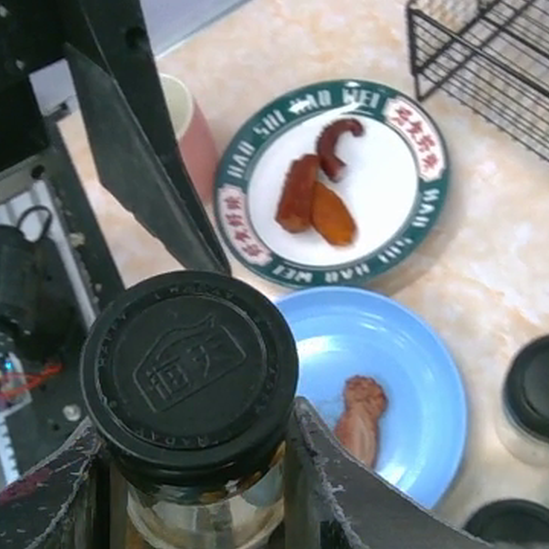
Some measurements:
**If you ran a tape measure from the lens to each object, which of the dark-capped sauce bottle at <191, 351> or the pink cup at <191, 130> would give the smaller reading? Answer in JSON.**
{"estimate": "the dark-capped sauce bottle"}

**Suppose the right side of the image were blacked out. Would the pink cup at <191, 130> be hidden? Answer in JSON.**
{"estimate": "no"}

**In a depth map where nearer surfaces are rendered brighter, which of the dark-capped sauce bottle at <191, 351> or the pink cup at <191, 130> would appear brighter? Answer in JSON.**
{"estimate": "the dark-capped sauce bottle"}

